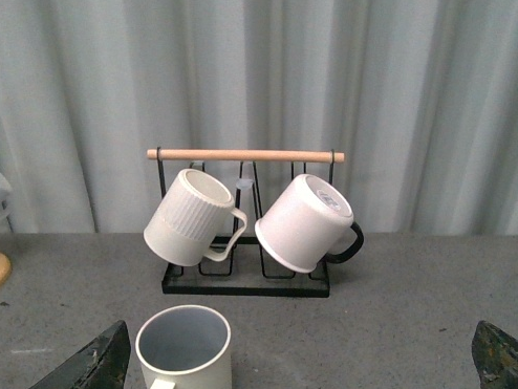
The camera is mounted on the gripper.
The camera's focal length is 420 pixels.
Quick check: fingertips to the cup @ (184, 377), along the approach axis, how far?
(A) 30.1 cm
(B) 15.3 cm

B

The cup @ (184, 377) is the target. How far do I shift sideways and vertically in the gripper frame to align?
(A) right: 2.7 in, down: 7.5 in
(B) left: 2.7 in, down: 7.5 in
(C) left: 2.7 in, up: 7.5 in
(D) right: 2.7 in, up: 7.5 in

B

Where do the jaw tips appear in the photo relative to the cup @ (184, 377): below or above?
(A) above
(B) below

A

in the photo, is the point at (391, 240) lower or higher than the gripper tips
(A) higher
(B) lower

A

